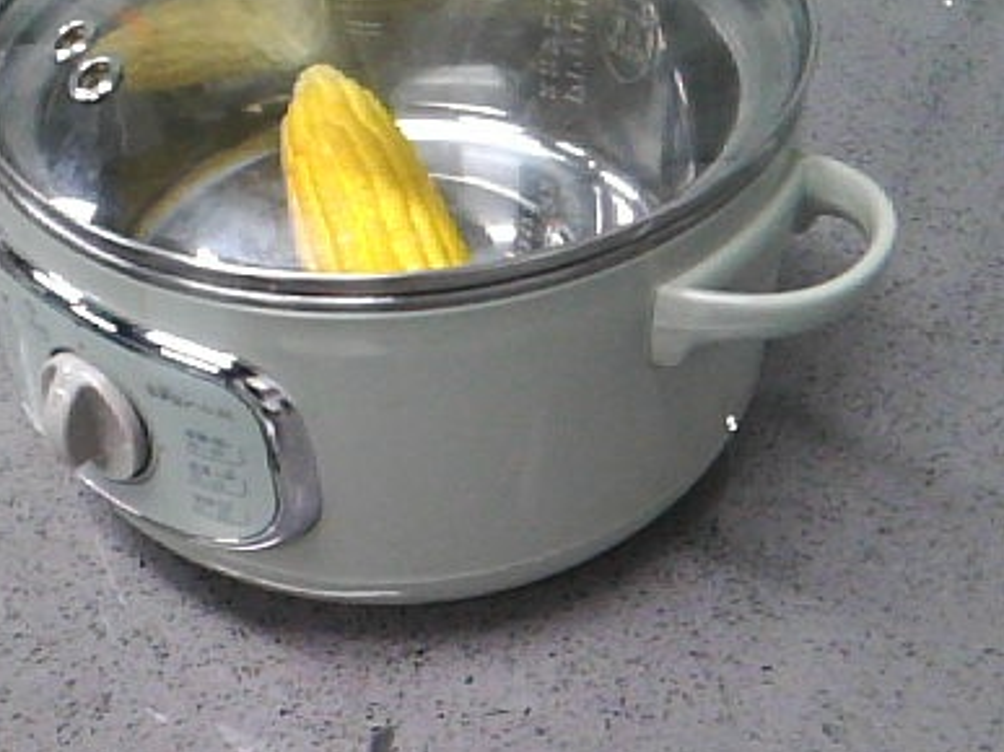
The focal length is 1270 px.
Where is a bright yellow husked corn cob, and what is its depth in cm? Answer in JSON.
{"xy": [364, 203], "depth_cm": 39.8}
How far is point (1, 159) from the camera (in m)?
0.348
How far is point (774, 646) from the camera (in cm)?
39.1
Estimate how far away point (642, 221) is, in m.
0.304
